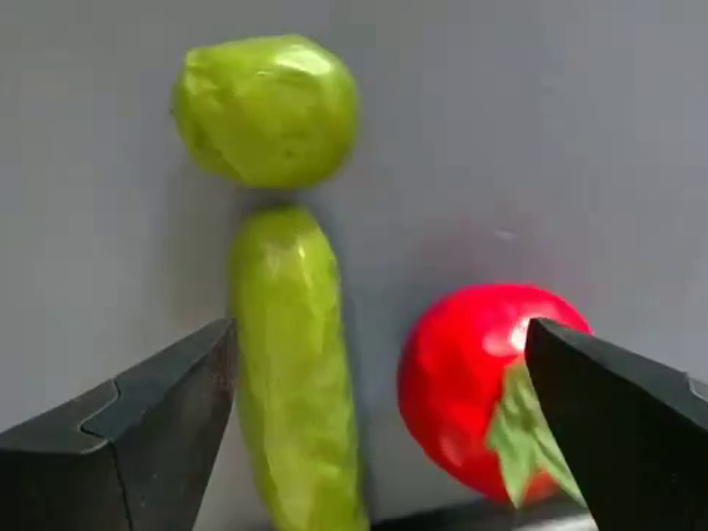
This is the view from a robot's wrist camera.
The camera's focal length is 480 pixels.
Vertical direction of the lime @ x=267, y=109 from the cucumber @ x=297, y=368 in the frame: up
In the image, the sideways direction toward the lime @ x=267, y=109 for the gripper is left.
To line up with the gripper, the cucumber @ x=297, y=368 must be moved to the right in this image.
